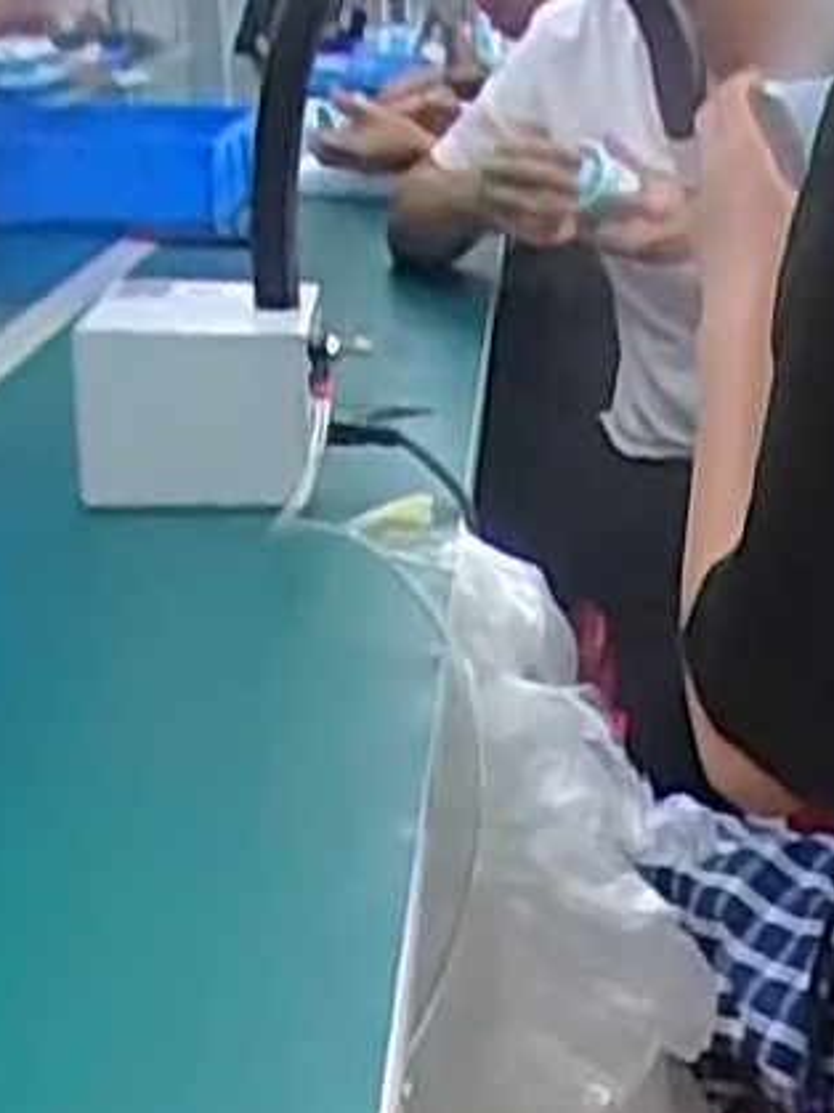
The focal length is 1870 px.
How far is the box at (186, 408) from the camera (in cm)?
110.7
